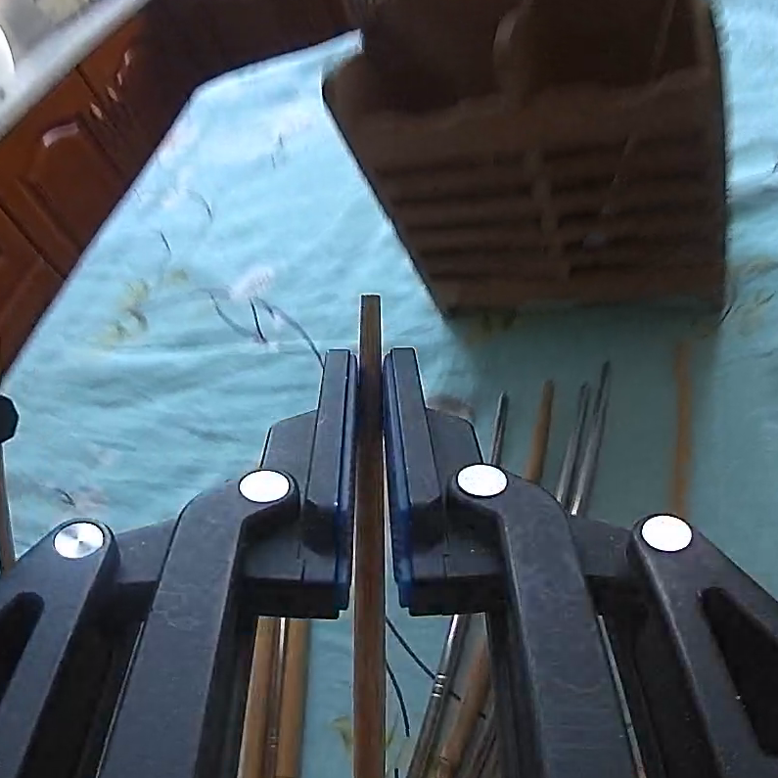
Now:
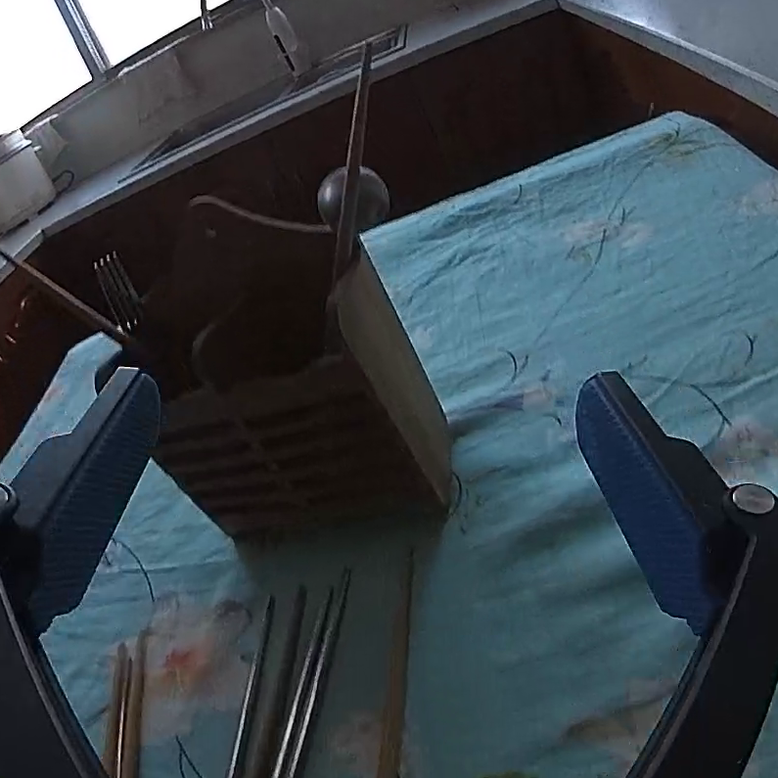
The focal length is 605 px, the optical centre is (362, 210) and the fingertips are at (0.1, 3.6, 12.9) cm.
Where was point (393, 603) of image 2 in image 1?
[665, 414]
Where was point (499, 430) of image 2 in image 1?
[768, 220]
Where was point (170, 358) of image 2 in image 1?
[411, 73]
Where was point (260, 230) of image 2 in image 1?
out of view
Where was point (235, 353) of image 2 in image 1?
[533, 61]
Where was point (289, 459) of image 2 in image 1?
[573, 213]
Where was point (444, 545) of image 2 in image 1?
[722, 347]
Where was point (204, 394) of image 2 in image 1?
[491, 108]
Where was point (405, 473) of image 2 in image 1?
[702, 248]
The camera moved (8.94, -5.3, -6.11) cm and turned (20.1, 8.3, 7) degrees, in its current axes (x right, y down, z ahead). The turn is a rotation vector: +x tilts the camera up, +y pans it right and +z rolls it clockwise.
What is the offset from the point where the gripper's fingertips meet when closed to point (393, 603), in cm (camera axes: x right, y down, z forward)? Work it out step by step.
Same point in image 1: (665, 414)
Lens distortion: too large to triangulate
Depth: about 24.4 cm
Right of the camera: about 1.5 cm
Down from the camera: about 18.8 cm
From the fingertips = (right, down, depth) - fingertips = (1.5, 18.8, 24.4) - (0.1, 3.6, 12.9) = (1.4, 15.2, 11.5) cm
Between the fingers? no
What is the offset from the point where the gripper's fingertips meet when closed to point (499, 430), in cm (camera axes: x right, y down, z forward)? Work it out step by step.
Same point in image 1: (768, 220)
Lens distortion: too large to triangulate
Depth: about 31.9 cm
Right of the camera: about 7.7 cm
Down from the camera: about 12.4 cm
From the fingertips = (right, down, depth) - fingertips = (7.7, 12.4, 31.9) - (0.1, 3.6, 12.9) = (7.6, 8.8, 19.0) cm
Between the fingers? no
